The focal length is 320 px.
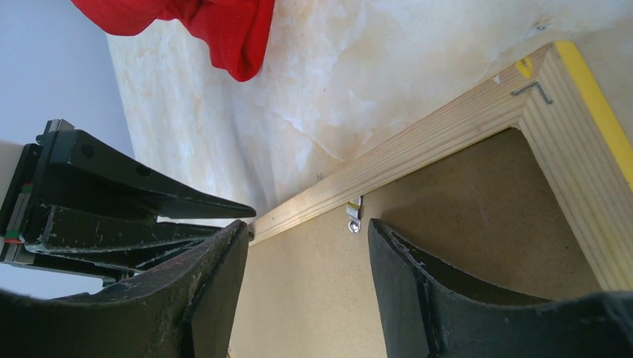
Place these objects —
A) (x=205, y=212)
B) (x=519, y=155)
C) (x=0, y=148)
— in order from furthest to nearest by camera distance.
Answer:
(x=205, y=212) → (x=0, y=148) → (x=519, y=155)

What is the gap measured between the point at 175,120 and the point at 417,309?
367 mm

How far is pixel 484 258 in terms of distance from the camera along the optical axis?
0.118 metres

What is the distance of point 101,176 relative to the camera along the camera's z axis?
0.178 metres

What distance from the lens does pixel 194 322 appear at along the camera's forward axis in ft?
0.270

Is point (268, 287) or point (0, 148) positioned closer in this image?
point (0, 148)

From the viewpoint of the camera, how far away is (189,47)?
11.65 inches

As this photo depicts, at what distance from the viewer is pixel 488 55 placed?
4.23 inches

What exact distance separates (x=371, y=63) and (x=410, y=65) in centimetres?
2.1

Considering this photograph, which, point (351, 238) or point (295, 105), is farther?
point (295, 105)

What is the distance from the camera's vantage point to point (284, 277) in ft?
0.791

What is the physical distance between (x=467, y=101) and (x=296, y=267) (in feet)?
0.530

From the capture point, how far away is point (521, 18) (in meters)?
0.098

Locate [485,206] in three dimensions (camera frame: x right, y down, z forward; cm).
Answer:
(5.9, 0.9, 11.3)

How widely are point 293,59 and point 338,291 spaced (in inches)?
5.46

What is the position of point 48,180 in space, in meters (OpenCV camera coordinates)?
(-0.138, 0.000, 0.164)

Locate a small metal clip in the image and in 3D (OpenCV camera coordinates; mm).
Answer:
(354, 216), at (19, 18, 167)

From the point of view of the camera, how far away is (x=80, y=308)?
0.138 ft
